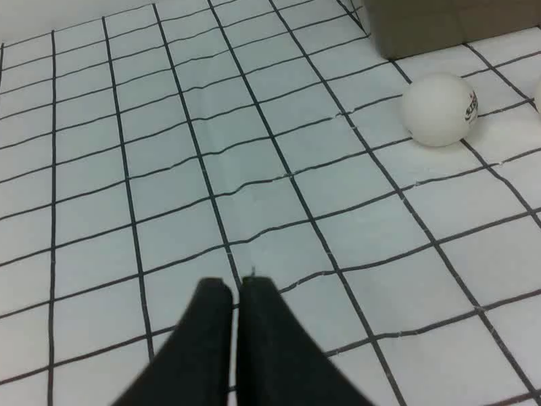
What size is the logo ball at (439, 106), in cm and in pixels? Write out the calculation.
Actual size ≈ 3.9 cm
Endpoints: (433, 74), (447, 145)
Size in the image = √((447 - 433)² + (145 - 74)²) = 72 px
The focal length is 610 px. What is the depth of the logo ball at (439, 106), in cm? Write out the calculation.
Distance from the camera = focal length × actual size / size in the image = 610 × 3.9 / 72 = 33.0 cm
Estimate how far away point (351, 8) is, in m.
0.48
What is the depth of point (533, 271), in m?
0.27
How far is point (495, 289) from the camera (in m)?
0.27
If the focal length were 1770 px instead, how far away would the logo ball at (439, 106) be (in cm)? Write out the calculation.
Distance from the camera = focal length × actual size / size in the image = 1770 × 3.9 / 72 = 95.9 cm
